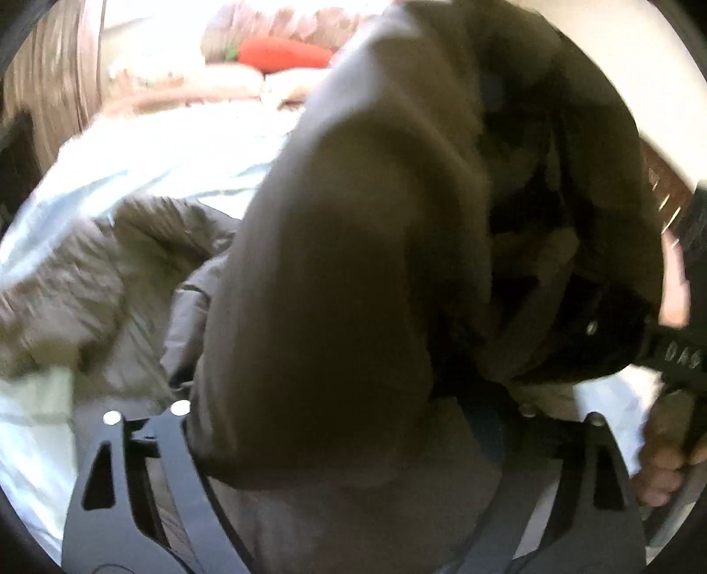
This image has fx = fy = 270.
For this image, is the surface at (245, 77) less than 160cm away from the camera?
Yes
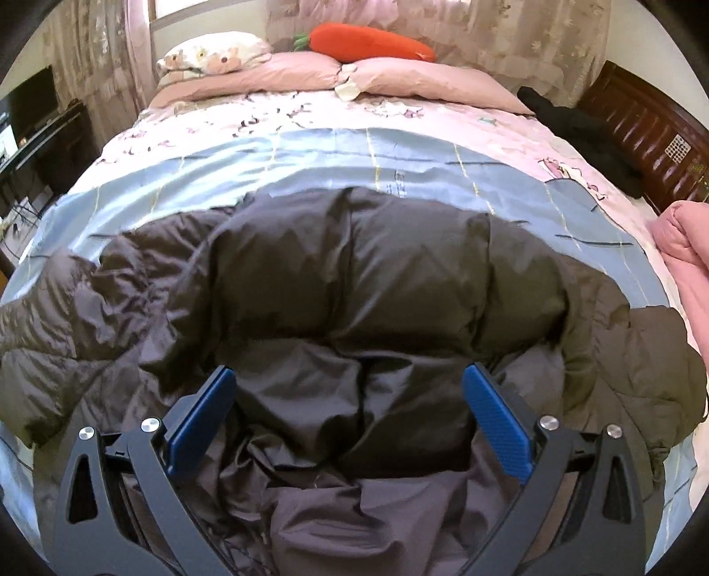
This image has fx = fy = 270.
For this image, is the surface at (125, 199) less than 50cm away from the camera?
Yes
